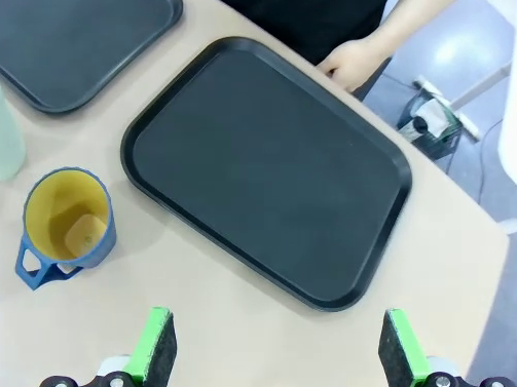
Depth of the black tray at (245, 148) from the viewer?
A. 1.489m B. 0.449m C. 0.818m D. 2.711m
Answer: B
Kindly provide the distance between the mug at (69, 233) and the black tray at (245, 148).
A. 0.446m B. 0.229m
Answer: B
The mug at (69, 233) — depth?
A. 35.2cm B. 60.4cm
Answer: A
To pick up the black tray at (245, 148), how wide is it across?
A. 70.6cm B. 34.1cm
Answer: B
